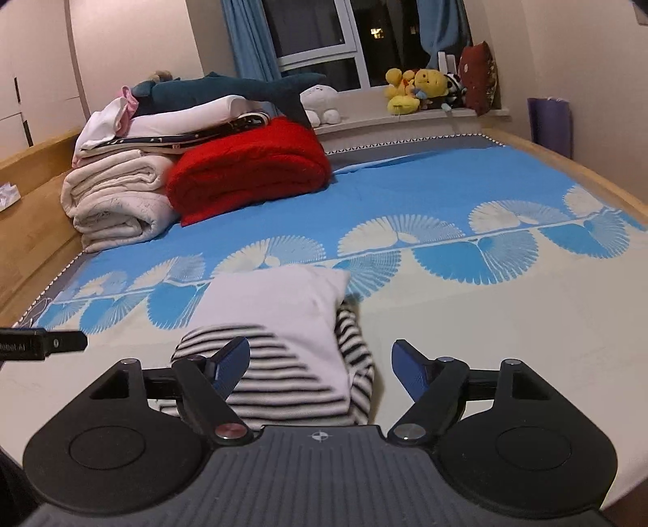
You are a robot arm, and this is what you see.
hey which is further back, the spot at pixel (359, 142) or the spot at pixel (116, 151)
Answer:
spot at pixel (359, 142)
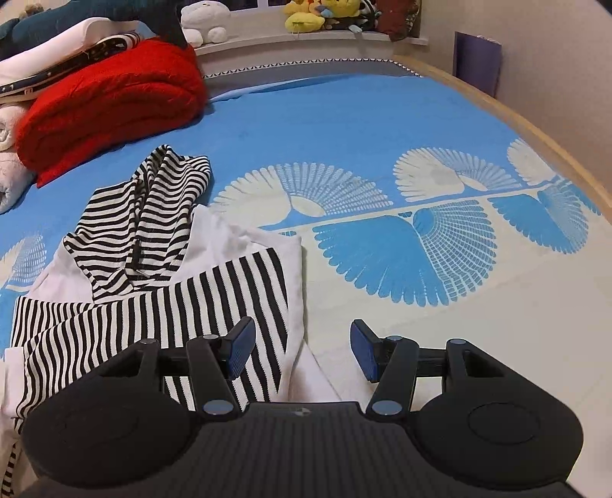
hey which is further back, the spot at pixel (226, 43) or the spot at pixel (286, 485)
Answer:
spot at pixel (226, 43)
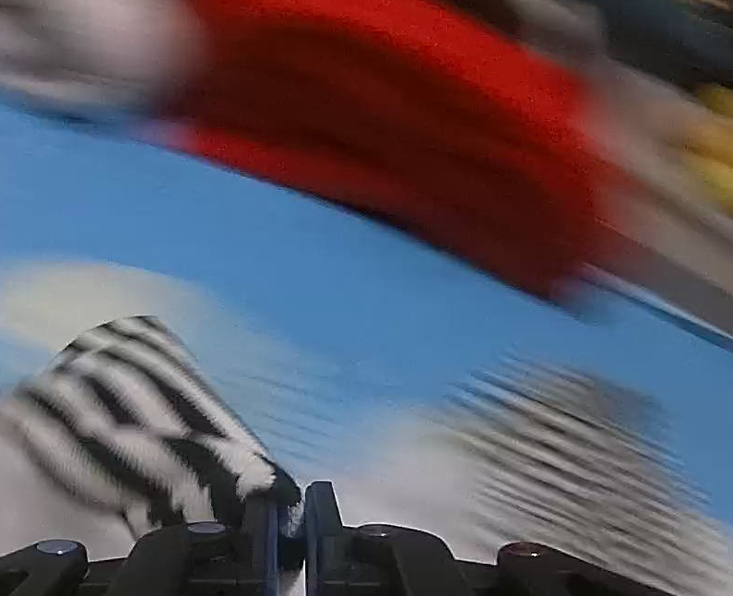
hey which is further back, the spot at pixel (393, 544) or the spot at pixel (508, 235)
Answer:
spot at pixel (508, 235)
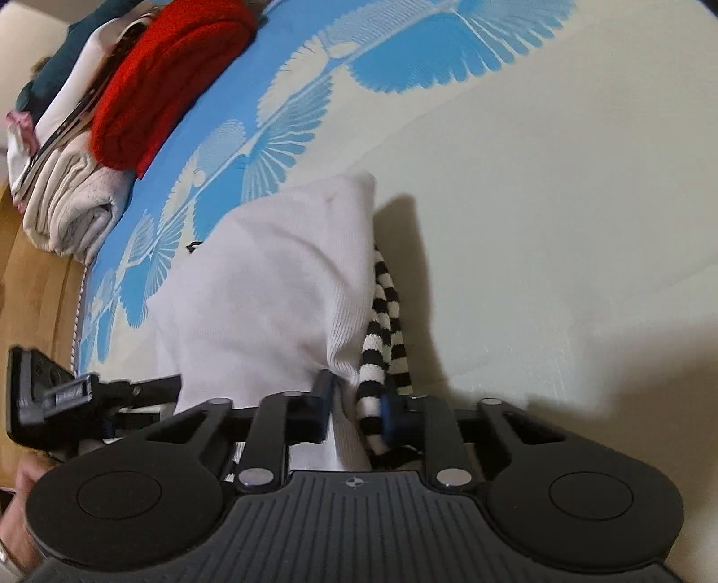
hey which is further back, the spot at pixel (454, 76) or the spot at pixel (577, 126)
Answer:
spot at pixel (454, 76)
